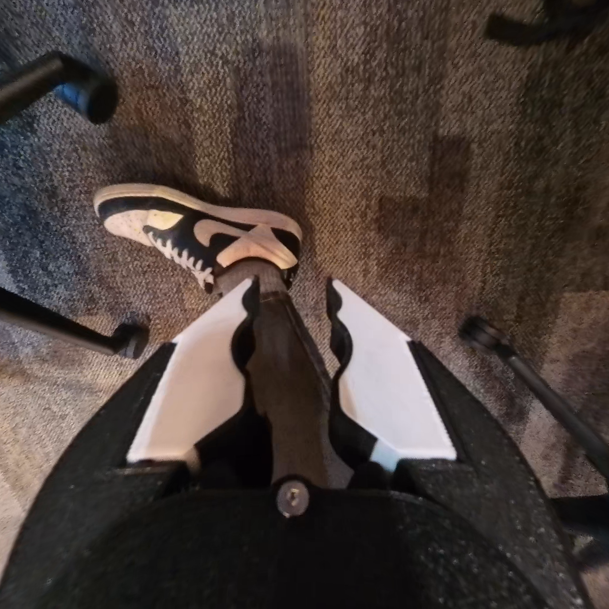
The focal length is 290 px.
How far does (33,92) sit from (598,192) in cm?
77.9

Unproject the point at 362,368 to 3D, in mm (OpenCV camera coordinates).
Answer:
(16, 19, 84)

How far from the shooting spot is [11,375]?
1.960 ft

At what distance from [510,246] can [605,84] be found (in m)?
0.224

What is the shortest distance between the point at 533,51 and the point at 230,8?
393 millimetres

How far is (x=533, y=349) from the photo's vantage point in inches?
21.65

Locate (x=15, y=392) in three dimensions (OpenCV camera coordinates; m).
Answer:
(-0.624, 0.192, 0.613)

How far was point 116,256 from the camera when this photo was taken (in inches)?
19.46

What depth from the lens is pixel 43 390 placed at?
610 mm

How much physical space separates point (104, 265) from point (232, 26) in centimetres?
40.5

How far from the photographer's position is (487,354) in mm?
551

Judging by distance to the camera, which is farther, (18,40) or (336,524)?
(18,40)

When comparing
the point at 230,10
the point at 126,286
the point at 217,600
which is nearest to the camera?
the point at 217,600

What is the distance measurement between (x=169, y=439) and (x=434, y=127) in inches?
19.72

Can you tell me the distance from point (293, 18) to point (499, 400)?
729mm

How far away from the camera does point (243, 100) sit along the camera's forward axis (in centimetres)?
41.2

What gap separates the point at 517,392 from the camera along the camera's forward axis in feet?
1.950

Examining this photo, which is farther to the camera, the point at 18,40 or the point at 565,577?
the point at 18,40

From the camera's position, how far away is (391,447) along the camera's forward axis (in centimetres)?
6.4

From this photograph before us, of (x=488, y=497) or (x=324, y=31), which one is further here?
(x=324, y=31)

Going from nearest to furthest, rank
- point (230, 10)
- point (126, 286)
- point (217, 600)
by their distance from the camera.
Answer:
point (217, 600) < point (230, 10) < point (126, 286)

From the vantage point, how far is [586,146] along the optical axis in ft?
1.409

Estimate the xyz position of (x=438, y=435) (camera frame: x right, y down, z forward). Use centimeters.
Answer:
(3.0, 3.0, 6.7)
